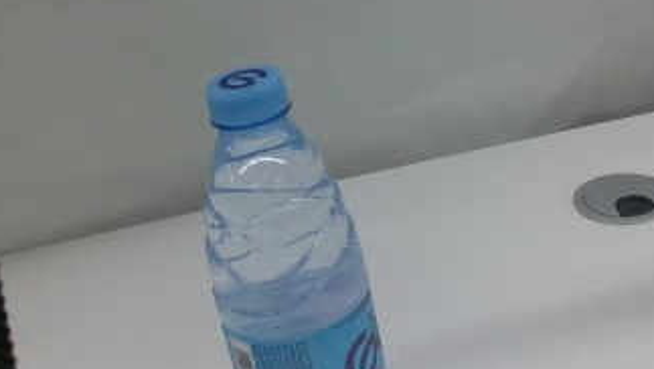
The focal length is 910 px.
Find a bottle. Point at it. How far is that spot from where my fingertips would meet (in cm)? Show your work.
Where the fingertips would meet: pixel (402, 329), depth ≈ 11.9 cm
Bottle: pixel (286, 260), depth ≈ 37.2 cm
Forward = object depth - fingertip depth = 37.2 - 11.9 = 25.3 cm
Right of the fingertips ≈ -3.2 cm
Down from the fingertips ≈ 4.0 cm
Total distance = √(forward² + right² + down²) = √(25.3² + (-3.2)² + 4.0²) = 25.8 cm
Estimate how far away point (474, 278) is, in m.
0.51
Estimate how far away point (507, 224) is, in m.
0.55
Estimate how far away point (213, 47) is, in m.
0.61
